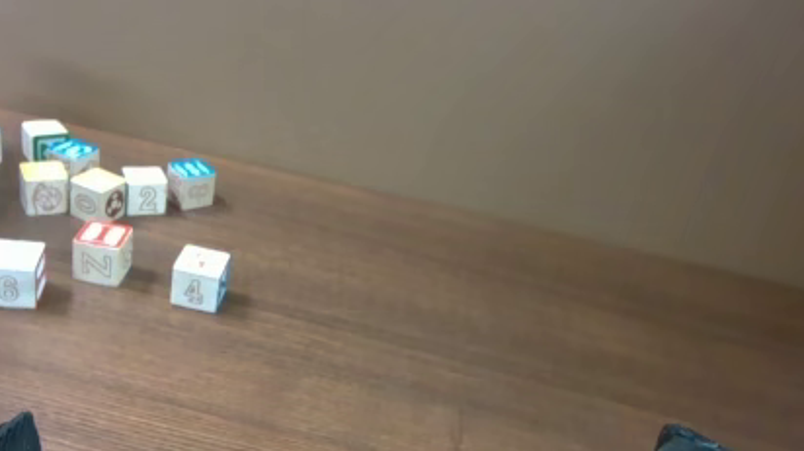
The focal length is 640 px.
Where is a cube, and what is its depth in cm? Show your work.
Position in the image: (10, 266)
Edge pixels: (12, 241), (12, 307)
Span in the image = 307 - 241 = 66 px
Real span ≈ 3.9 cm
Depth = focal length * real span / span in the image = 640 * 3.9 / 66 = 37.8 cm
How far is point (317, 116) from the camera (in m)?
0.609
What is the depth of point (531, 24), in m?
0.554
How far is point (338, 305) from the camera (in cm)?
44.4
